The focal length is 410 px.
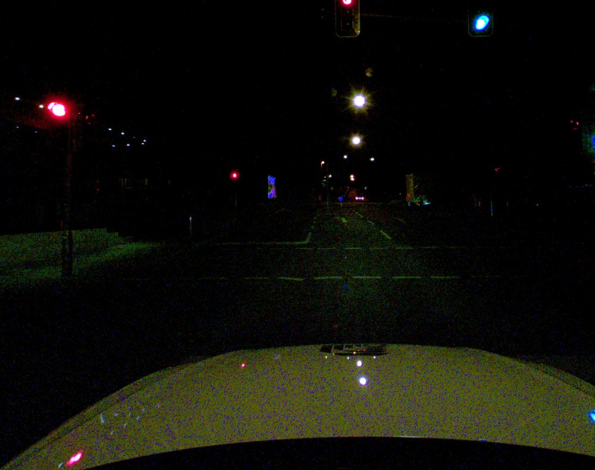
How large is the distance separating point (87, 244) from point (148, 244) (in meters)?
1.73

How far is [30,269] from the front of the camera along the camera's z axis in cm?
888

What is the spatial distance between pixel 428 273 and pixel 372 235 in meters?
7.09

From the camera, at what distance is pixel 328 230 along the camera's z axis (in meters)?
16.4

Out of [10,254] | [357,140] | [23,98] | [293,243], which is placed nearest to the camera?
[23,98]

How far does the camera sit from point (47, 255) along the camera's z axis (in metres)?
9.88

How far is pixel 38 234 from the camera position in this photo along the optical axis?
9.60 metres

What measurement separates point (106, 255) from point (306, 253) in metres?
4.78

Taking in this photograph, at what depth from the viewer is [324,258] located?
9.72 meters

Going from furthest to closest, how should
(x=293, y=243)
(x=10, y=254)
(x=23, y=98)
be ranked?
(x=293, y=243)
(x=10, y=254)
(x=23, y=98)

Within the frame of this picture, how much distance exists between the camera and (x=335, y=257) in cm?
967

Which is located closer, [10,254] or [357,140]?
[10,254]

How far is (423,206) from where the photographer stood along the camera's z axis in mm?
30611

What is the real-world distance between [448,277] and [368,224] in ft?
40.4

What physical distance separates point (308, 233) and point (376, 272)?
310 inches

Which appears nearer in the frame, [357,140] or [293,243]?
[293,243]

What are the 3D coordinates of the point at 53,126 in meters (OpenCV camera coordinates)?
(-4.68, -2.10, 8.43)

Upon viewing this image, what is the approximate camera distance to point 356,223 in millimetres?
19829

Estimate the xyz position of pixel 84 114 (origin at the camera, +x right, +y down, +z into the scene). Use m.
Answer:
(-3.92, -2.23, 8.02)

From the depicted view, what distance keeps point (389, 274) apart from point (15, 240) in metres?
7.46

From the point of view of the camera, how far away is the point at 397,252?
10.2 meters

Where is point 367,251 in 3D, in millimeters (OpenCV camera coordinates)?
(1841, 433, 10582)
